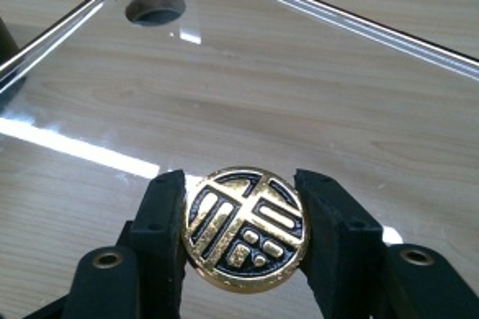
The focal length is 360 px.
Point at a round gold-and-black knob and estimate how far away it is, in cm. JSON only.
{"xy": [244, 226], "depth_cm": 8.8}
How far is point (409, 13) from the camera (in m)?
0.273
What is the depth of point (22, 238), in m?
0.184
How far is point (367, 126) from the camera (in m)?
0.215
